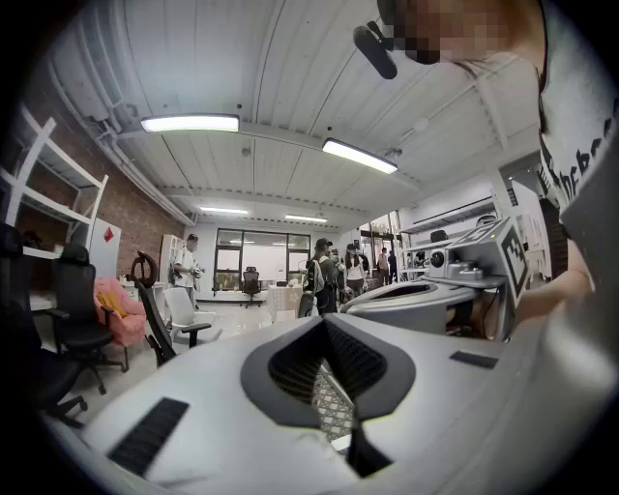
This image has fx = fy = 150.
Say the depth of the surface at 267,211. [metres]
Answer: 3.543 m
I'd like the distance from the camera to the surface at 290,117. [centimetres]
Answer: 131.2 cm
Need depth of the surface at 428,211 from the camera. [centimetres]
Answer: 330.5 cm
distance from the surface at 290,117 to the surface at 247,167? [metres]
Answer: 1.159 m
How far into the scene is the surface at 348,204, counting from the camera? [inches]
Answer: 136.6 in
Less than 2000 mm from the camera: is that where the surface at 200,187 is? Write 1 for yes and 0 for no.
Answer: 0
